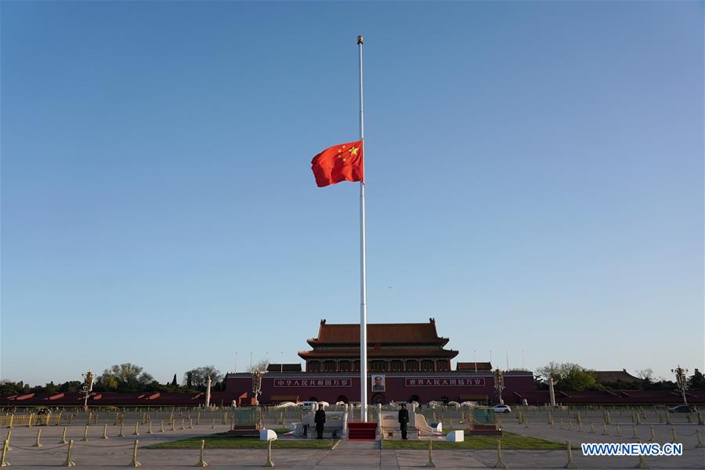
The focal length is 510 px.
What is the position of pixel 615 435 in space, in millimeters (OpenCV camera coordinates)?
(13355, 10210, 26062)

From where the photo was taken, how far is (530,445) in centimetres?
2091

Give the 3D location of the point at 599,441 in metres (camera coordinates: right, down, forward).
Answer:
(11.19, 9.34, 23.22)

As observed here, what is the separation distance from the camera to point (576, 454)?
706 inches

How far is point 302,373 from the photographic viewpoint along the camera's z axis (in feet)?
225

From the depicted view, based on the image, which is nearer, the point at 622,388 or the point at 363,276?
the point at 363,276

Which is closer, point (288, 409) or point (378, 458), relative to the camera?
point (378, 458)

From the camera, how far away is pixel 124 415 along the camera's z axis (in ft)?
147

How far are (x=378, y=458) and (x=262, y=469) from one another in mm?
4168

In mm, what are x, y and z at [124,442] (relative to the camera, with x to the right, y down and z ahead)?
(-10789, 9790, 24234)

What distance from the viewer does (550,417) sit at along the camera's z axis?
3825cm

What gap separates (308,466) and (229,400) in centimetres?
5645

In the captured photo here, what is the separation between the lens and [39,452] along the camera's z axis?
19.6 metres

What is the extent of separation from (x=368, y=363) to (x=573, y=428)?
135ft

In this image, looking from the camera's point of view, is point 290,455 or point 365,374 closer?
point 290,455

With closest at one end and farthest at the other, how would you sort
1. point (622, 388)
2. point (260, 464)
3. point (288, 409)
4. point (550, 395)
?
point (260, 464)
point (288, 409)
point (550, 395)
point (622, 388)

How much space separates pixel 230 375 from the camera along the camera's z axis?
69.9 m

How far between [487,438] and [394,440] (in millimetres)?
5108

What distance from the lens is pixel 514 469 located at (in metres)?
14.7

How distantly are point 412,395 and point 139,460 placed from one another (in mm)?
53642

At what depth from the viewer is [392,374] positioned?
6744cm

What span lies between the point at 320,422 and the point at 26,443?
13.5 metres

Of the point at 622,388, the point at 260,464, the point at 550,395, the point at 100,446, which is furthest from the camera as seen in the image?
the point at 622,388
